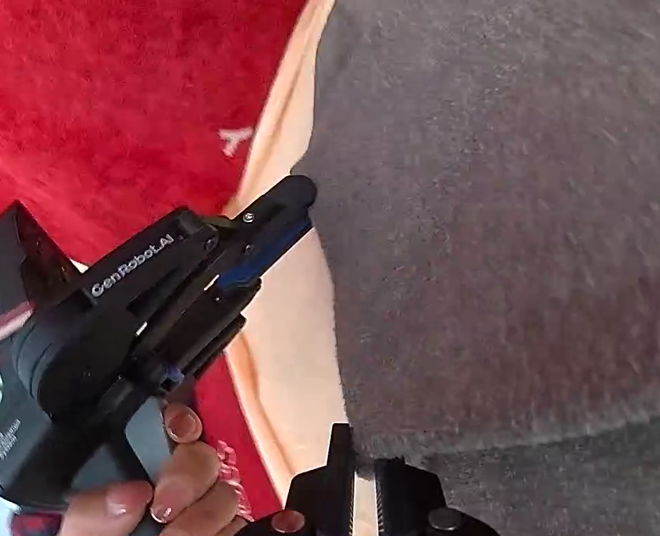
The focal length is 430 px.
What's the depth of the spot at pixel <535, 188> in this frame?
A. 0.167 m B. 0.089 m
B
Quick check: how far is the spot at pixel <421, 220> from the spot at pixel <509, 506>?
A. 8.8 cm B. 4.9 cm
A
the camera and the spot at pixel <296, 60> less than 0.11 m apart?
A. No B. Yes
A
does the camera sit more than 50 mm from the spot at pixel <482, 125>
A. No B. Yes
B
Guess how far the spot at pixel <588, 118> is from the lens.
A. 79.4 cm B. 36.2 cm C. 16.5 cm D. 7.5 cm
D
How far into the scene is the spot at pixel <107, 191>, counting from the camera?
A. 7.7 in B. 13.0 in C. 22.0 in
B
